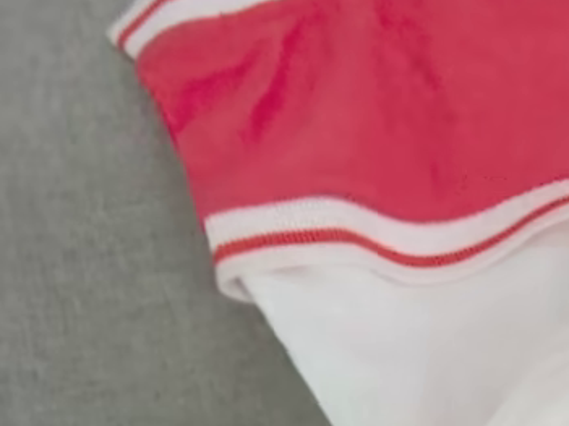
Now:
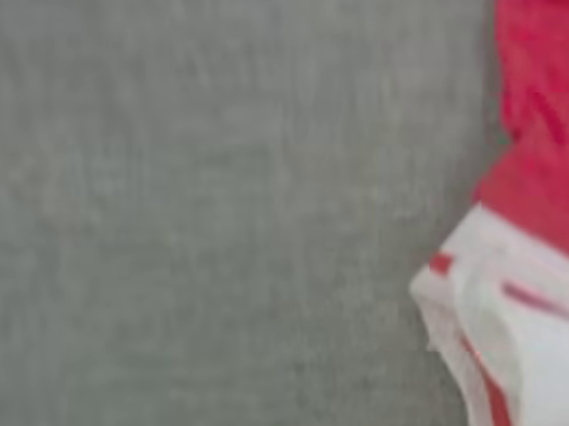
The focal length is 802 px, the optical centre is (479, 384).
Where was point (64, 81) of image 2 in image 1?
[12, 276]
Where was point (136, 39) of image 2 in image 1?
[68, 240]
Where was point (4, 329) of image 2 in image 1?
out of view
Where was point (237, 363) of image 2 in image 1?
out of view
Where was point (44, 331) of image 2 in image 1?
out of view
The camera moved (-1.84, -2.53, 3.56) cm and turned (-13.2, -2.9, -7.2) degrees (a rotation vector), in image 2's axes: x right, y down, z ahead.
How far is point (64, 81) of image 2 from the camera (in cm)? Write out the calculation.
Match in image 1: (12, 276)
Lens distortion: small
Corrected for the turn = (12, 276) rotated by (13.2, 2.9, 7.2) degrees = (65, 25)
Parallax in y = 25 - 81 = -56 px
Pixels from centre = 25 - 384 = -359 px
Depth = (focal length × move down - pixels from centre × move ahead) / parallax = (802 × (-2.53) - (-359) × 3.56) / (-56) = (-2029.06 - (-1278.04)) / (-56) = -751.02 / (-56) = 13.4 cm
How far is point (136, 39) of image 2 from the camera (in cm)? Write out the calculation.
Match in image 1: (68, 240)
Lens distortion: small
Corrected for the turn = (68, 240) rotated by (13.2, 2.9, 7.2) degrees = (122, -8)
Parallax in y = -8 - 39 = -47 px
Pixels from centre = -8 - 384 = -392 px
Depth = (focal length × move down - pixels from centre × move ahead) / parallax = (802 × (-2.53) - (-392) × 3.56) / (-47) = (-2029.06 - (-1395.52)) / (-47) = -633.54 / (-47) = 13.5 cm
